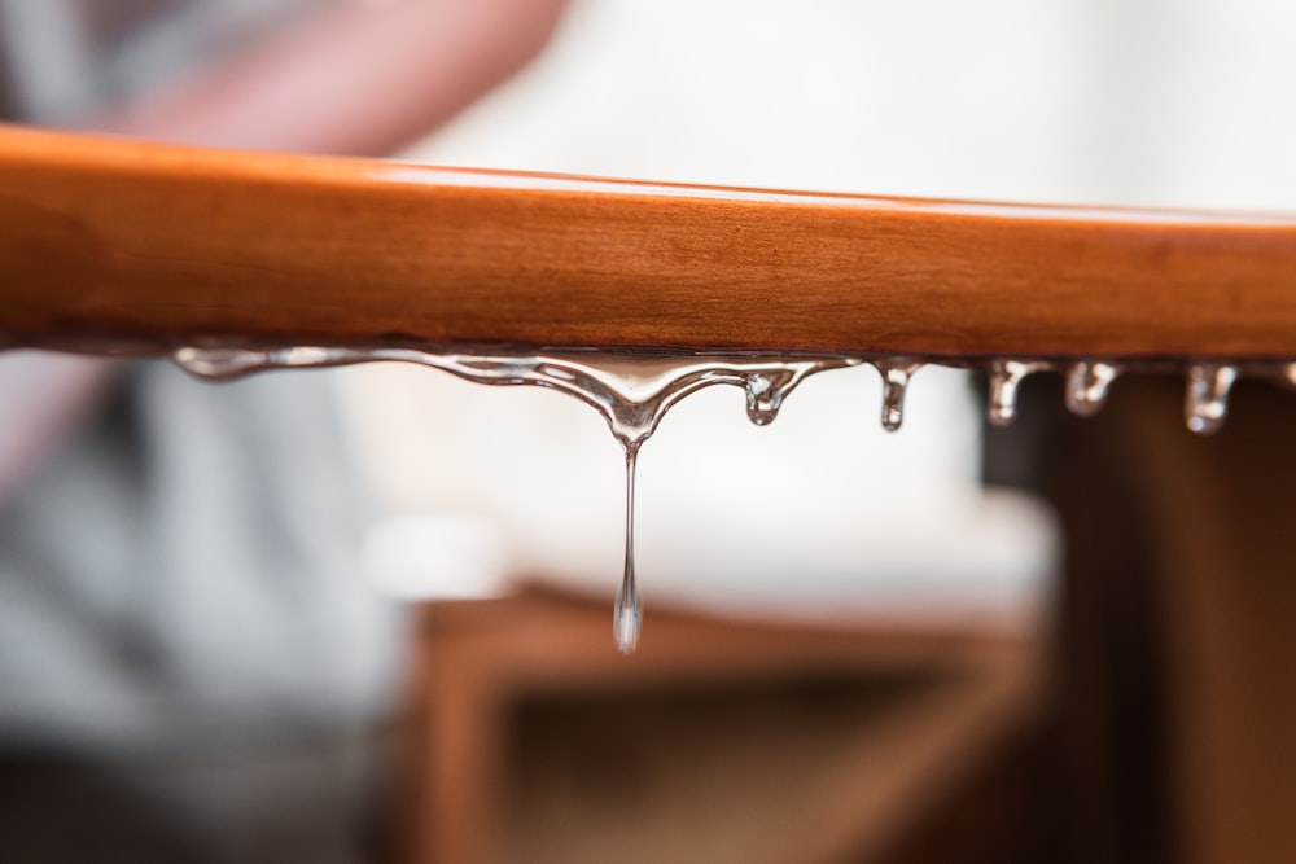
How long do you think the falling water droplet seen at (x=630, y=590) is?
=> Approximately 1.2 inches
